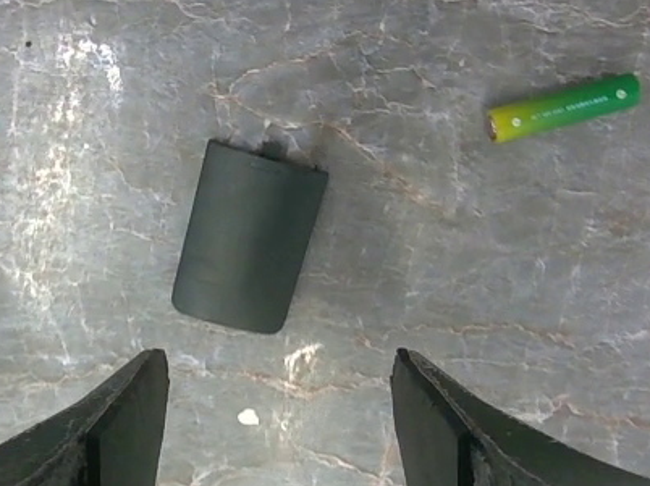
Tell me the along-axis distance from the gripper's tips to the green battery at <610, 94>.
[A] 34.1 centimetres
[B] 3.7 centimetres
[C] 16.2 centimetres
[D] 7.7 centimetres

D

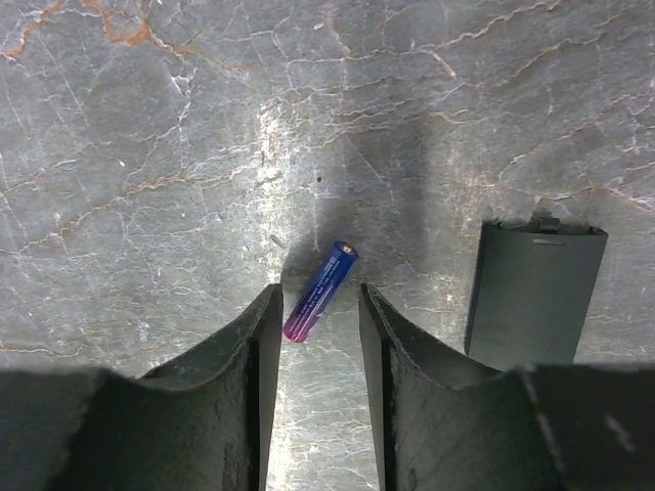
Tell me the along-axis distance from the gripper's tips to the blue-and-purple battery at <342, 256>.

0.6 centimetres

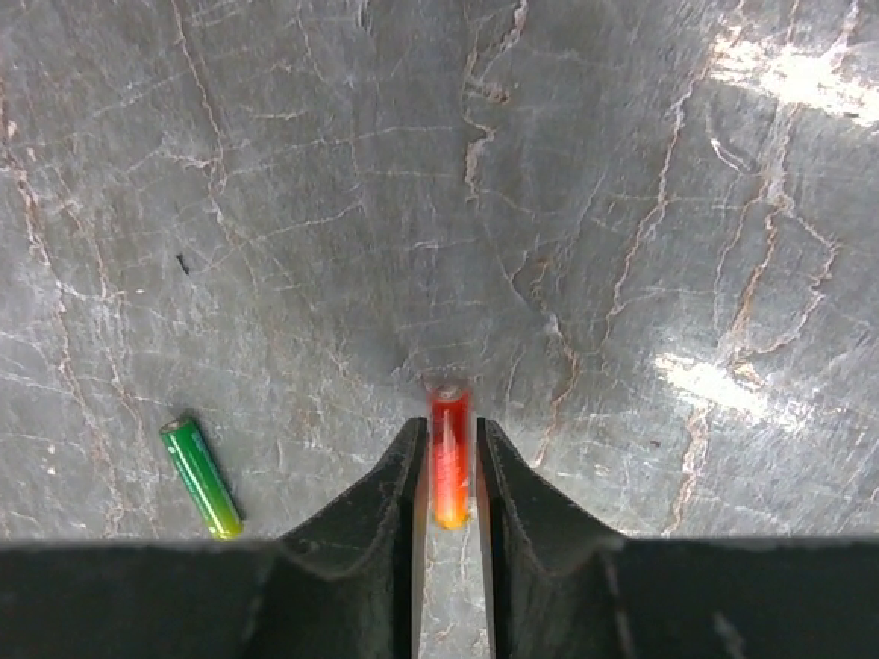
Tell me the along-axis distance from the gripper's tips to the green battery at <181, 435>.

1.7 centimetres

